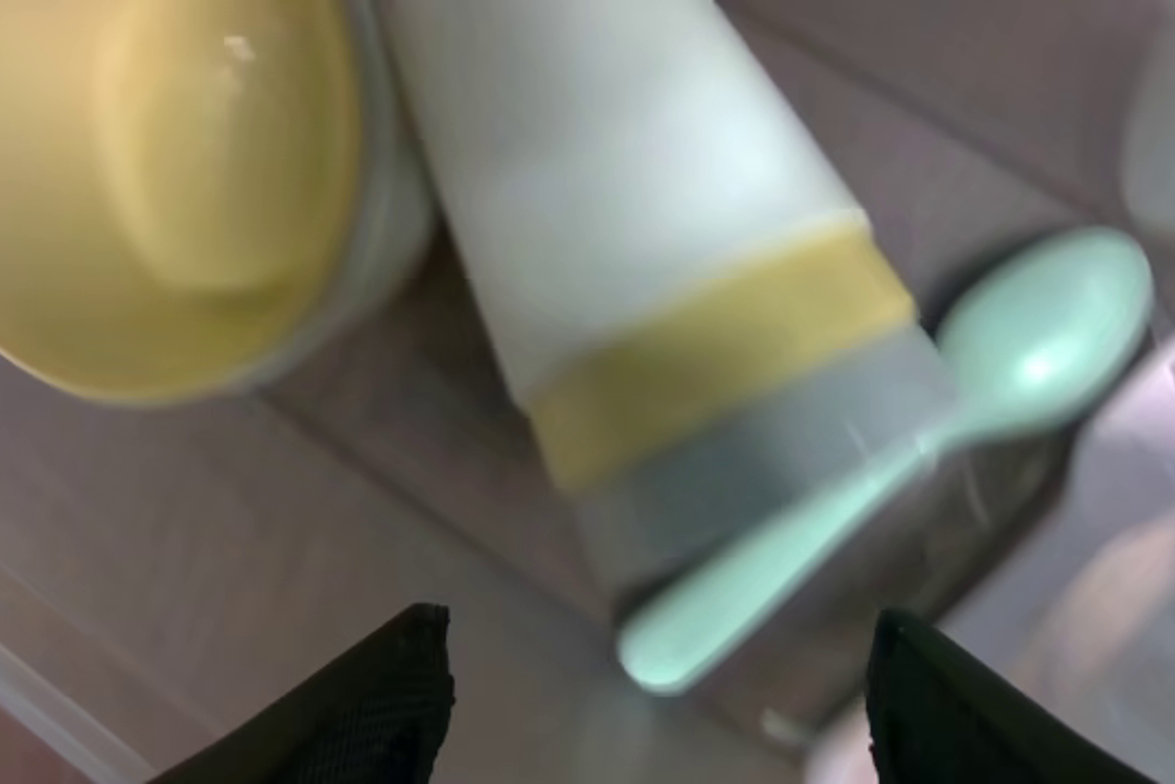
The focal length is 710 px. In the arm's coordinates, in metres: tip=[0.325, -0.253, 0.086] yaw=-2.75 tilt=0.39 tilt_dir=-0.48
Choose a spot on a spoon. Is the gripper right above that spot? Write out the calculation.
Spoon: pixel (1041, 334)
Spot straight below the gripper: (734, 465)
Error right in the picture ≈ 0.068 m
Error up in the picture ≈ 0.037 m
Picture right, in the arm's axes = (cos(yaw), sin(yaw)) = (cos(-2.75), sin(-2.75)) = (-0.924, -0.382)
Picture up, in the arm's axes = (-sin(yaw), cos(yaw)) = (0.382, -0.924)
Move = error right × picture right + error up × picture up = 0.068 × (-0.924, -0.382) + 0.037 × (0.382, -0.924) = (-0.049, -0.060) m
Target = tip + move = (0.325, -0.253) + (-0.049, -0.060) = (0.276, -0.313) m
Distance to move = √((-0.049)² + (-0.060)²) = 0.077 m
Lined up (within 0.02 m)? 0.077 ≥ 0.02, so no
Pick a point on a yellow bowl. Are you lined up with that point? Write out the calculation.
Yellow bowl: pixel (155, 116)
Spot straight below the gripper: (734, 465)
Error right in the picture ≈ -0.145 m
Error up in the picture ≈ 0.088 m
Picture right, in the arm's axes = (cos(yaw), sin(yaw)) = (cos(-2.75), sin(-2.75)) = (-0.924, -0.382)
Picture up, in the arm's axes = (-sin(yaw), cos(yaw)) = (0.382, -0.924)
Move = error right × picture right + error up × picture up = -0.145 × (-0.924, -0.382) + 0.088 × (0.382, -0.924) = (0.168, -0.026) m
Target = tip + move = (0.325, -0.253) + (0.168, -0.026) = (0.493, -0.279) m
Distance to move = √(0.168² + (-0.026)²) = 0.170 m
Lined up (within 0.02 m)? 0.170 ≥ 0.02, so no
